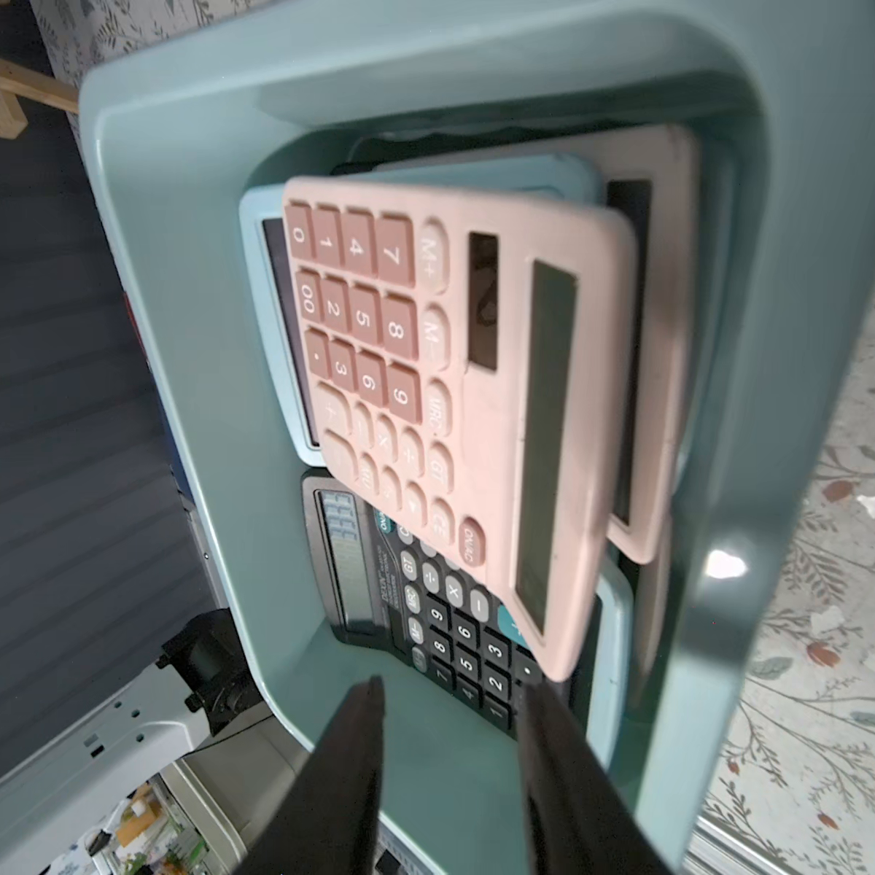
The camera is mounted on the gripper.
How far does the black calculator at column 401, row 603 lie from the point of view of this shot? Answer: ~26.4 centimetres.
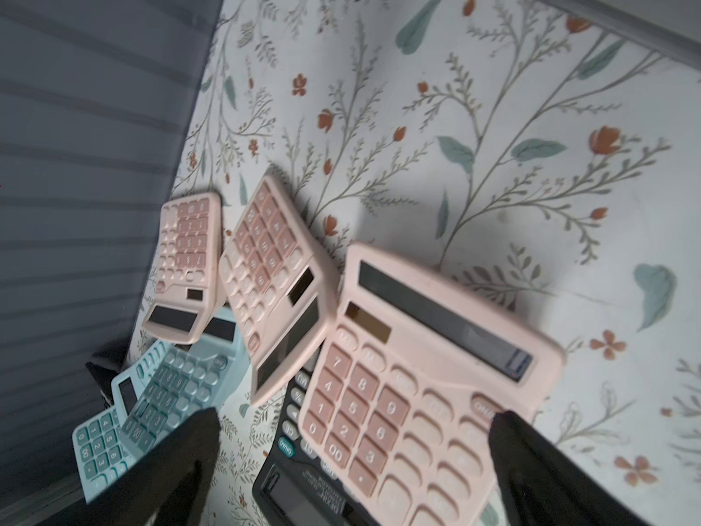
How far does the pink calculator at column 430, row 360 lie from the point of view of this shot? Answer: ~16.2 centimetres.
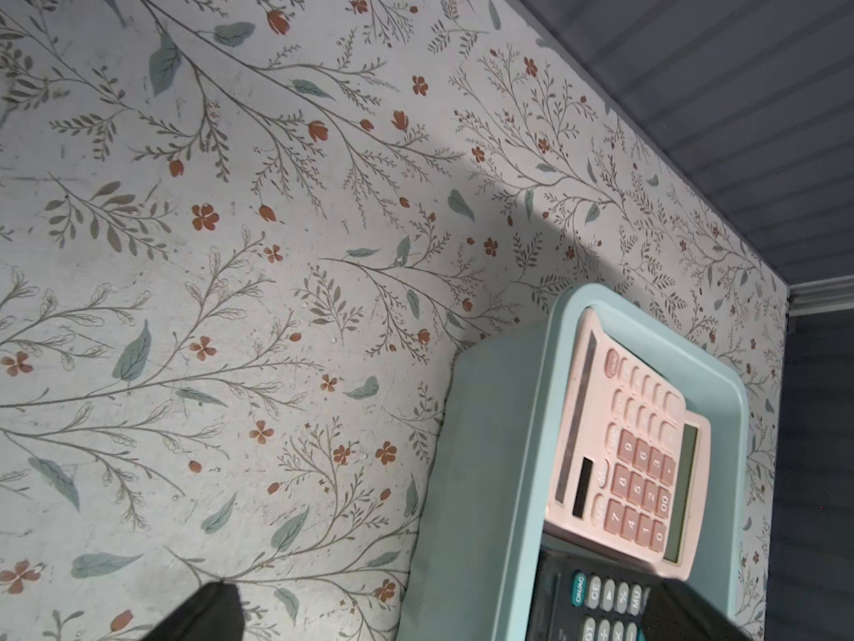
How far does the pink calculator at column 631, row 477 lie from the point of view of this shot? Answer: ~28.1 centimetres.
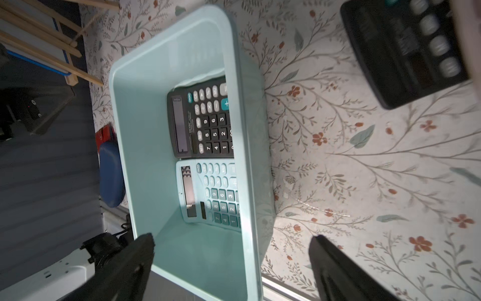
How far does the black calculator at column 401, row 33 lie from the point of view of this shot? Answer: ~17.3 centimetres.
